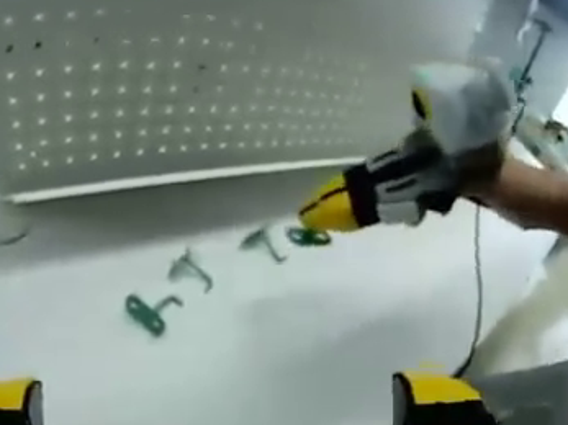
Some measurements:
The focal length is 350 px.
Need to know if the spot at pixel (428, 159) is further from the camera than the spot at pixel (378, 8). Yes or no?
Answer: No
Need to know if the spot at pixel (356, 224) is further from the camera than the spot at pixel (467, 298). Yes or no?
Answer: No
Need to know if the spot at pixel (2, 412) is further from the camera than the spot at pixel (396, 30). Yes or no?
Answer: No
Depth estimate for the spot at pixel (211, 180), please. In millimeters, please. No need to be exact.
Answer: 433
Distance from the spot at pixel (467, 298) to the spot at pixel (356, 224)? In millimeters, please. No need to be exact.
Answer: 321
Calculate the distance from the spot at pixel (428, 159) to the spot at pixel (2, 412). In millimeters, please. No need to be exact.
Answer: 294
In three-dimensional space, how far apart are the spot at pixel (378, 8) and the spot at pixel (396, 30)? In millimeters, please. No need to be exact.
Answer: 57
